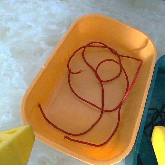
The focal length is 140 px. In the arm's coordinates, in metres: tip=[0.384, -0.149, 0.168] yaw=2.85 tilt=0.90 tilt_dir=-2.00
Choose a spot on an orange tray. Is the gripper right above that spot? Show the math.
Orange tray: at (53, 68)
Where the gripper would land: (78, 140)
Gap right in the picture ~ -0.049 m
Gap up in the picture ~ 0.108 m
Picture right, in the arm's axes = (cos(yaw), sin(yaw)) = (cos(2.85), sin(2.85)) = (-0.958, 0.287)
Picture up, in the arm's axes = (-sin(yaw), cos(yaw)) = (-0.287, -0.958)
Move = gap right * picture right + gap up * picture up = -0.049 * (-0.958, 0.287) + 0.108 * (-0.287, -0.958) = (0.016, -0.118) m
New position = tip + move = (0.384, -0.149) + (0.016, -0.118) = (0.400, -0.267) m
Distance to move = sqrt(0.016**2 + (-0.118)**2) = 0.119 m
Lined up (within 0.02 m)? 0.119 >= 0.02, so no
